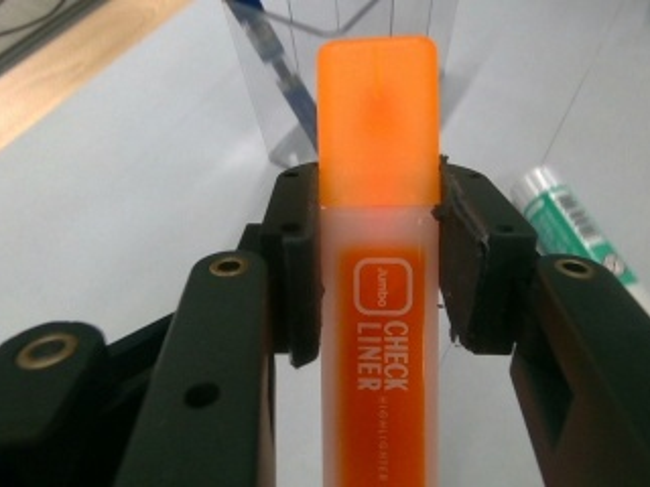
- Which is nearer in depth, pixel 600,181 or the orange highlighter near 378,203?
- the orange highlighter near 378,203
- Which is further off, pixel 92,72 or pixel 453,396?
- pixel 92,72
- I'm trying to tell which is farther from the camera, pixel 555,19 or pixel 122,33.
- pixel 122,33
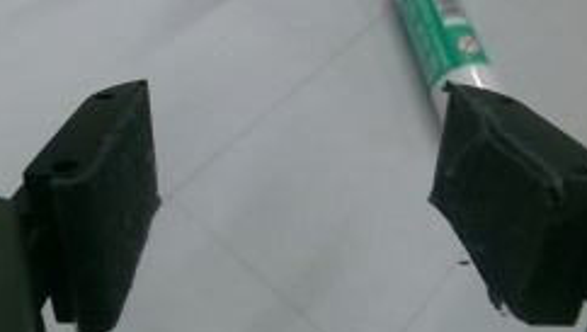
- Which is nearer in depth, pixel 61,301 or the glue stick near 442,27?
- pixel 61,301
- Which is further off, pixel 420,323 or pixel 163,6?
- pixel 163,6
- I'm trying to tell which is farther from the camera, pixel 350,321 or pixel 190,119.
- pixel 190,119
